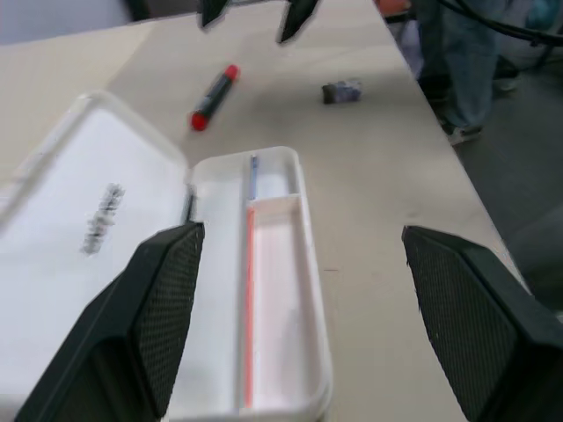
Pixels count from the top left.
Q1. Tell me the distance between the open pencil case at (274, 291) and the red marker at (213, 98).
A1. 24.9 centimeters

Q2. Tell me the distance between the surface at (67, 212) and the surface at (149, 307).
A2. 13.9 centimeters

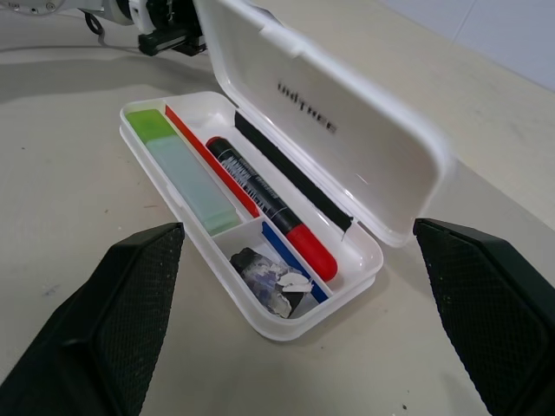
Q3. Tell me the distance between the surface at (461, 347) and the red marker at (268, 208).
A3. 15.3 centimeters

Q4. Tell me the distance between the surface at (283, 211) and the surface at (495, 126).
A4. 32.6 centimeters

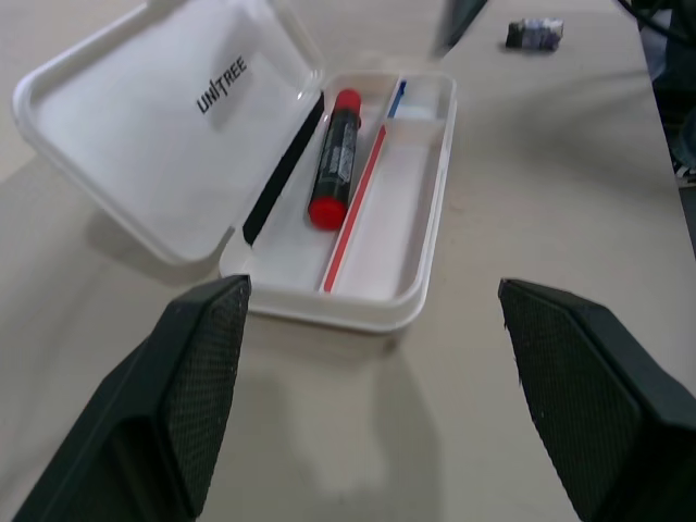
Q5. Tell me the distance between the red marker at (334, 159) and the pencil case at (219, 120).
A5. 6.0 centimeters

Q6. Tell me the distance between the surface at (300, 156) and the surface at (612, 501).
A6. 22.2 centimeters

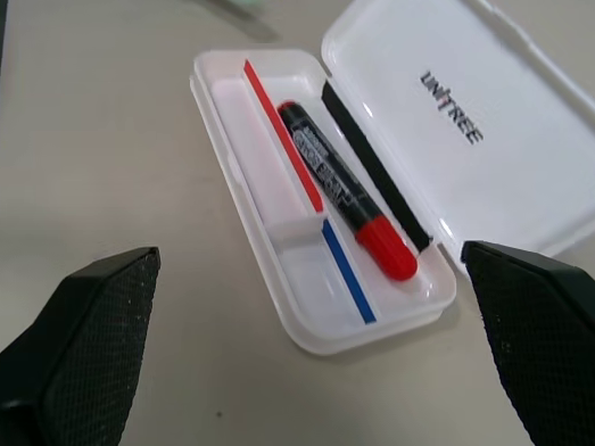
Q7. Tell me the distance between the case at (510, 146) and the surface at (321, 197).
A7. 10.7 centimeters

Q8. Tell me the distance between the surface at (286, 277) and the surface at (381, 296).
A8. 5.1 centimeters

